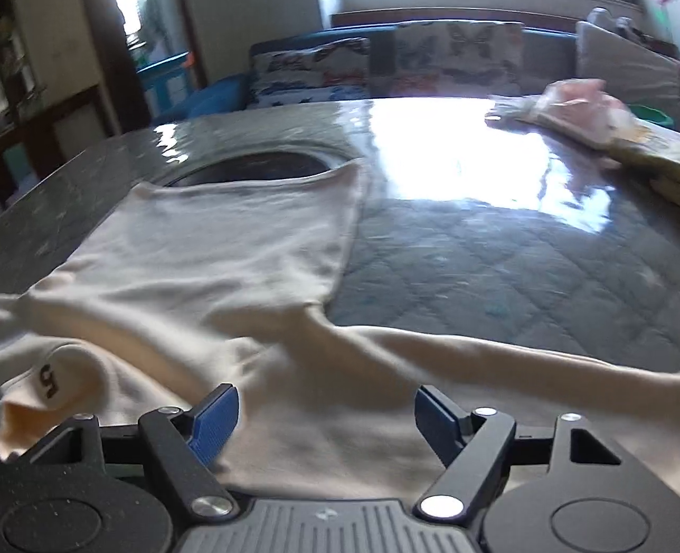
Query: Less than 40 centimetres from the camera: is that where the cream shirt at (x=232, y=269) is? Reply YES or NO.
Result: YES
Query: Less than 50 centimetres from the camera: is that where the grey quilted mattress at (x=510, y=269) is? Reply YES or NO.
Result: YES
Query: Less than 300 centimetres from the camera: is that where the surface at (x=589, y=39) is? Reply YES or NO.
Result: YES
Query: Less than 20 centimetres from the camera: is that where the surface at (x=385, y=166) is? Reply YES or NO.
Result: NO
